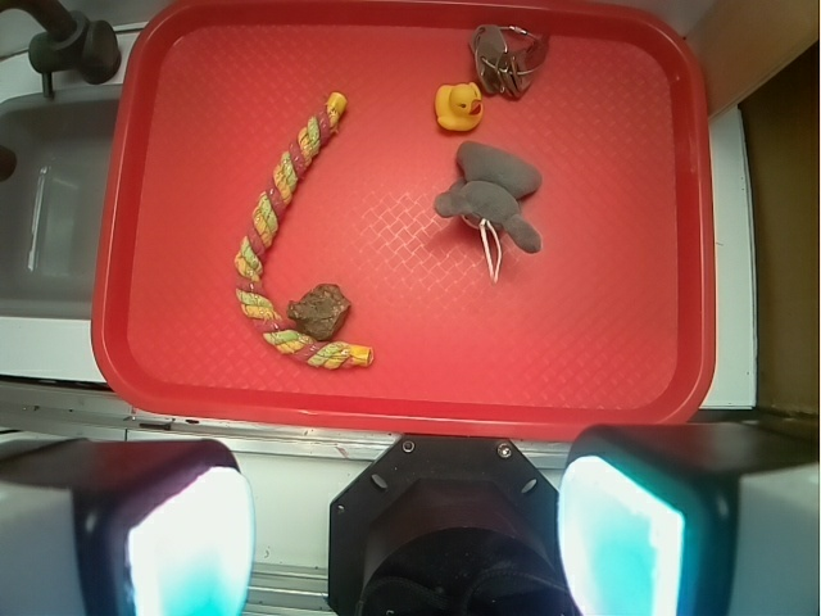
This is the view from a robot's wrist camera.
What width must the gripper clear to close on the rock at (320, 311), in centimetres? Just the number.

3.6

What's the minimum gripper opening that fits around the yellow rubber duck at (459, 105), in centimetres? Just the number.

3.3

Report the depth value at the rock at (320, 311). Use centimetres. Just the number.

26.3

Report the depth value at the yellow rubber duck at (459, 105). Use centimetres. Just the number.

28.1

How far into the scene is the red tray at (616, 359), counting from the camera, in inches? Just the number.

11.2

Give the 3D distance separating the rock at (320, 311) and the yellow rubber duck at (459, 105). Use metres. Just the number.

0.167

